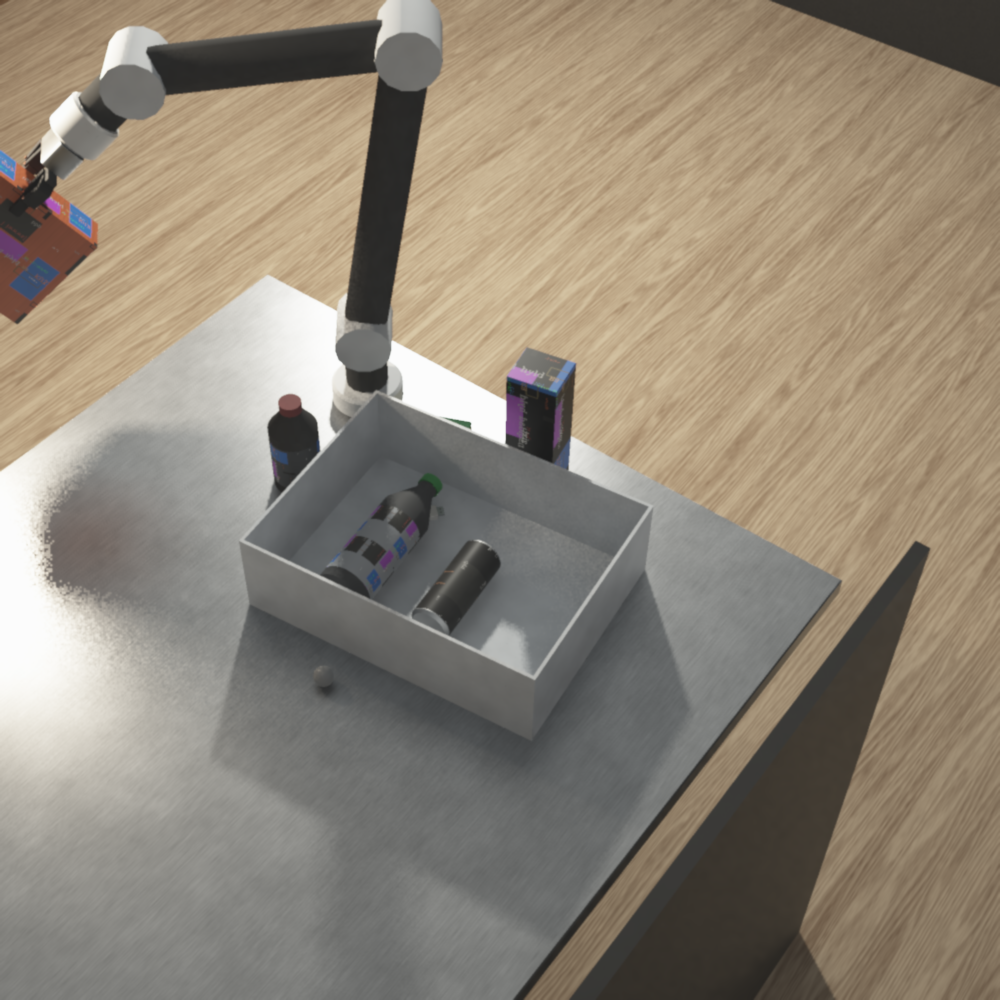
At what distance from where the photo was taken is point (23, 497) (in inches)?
79.55

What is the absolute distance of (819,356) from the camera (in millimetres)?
3518

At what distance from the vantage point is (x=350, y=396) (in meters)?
2.109

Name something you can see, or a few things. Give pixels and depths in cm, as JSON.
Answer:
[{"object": "box", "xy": [540, 406], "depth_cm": 190.4}]

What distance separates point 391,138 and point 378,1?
2.931 meters

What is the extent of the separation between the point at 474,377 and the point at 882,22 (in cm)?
184.0

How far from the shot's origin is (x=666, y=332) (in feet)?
11.697

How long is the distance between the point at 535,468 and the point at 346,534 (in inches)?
10.34

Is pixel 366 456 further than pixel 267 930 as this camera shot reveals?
Yes

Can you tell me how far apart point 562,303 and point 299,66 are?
190.9cm

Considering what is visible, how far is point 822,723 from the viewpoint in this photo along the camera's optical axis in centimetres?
177.9

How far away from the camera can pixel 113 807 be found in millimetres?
1709

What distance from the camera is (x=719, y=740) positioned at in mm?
1792

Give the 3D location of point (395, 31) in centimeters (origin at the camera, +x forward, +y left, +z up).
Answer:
(170.1, 11.6, 51.9)

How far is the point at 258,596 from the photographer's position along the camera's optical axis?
1.882 m

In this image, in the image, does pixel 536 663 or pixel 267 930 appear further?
pixel 536 663

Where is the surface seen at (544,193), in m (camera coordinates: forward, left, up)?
(3.918, -0.114, 0.782)

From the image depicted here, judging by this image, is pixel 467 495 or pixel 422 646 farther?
pixel 467 495
